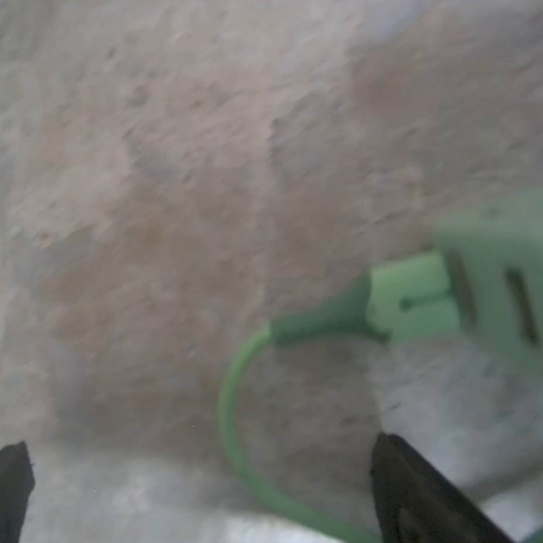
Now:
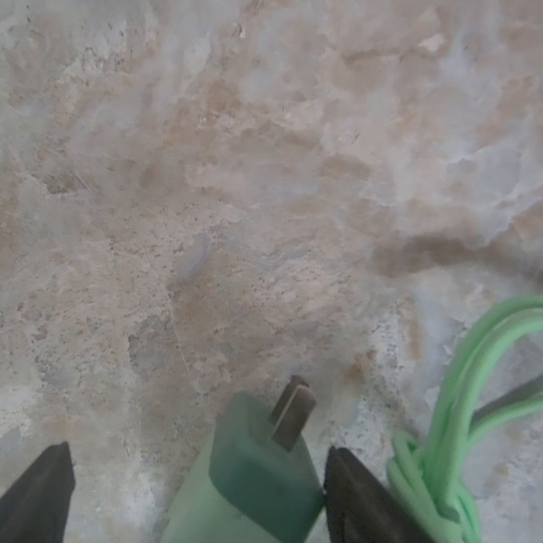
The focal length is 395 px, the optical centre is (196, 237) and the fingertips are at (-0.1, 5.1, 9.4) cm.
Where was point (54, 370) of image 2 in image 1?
[152, 155]
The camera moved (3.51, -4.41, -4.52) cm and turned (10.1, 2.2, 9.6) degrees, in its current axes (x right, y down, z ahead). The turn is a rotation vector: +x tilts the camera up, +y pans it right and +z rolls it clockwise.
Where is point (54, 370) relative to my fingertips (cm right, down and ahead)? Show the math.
In image 1: (152, 155)
Lens distortion: small, but non-square pixels can throw off triangulation
Depth: about 14.3 cm
Right of the camera: about -5.1 cm
Down from the camera: about 4.5 cm
Offset = (right, down, depth) - fingertips = (-5.1, 4.5, 14.3) - (-0.1, 5.1, 9.4) = (-5.0, -0.6, 4.9) cm
Between the fingers? no
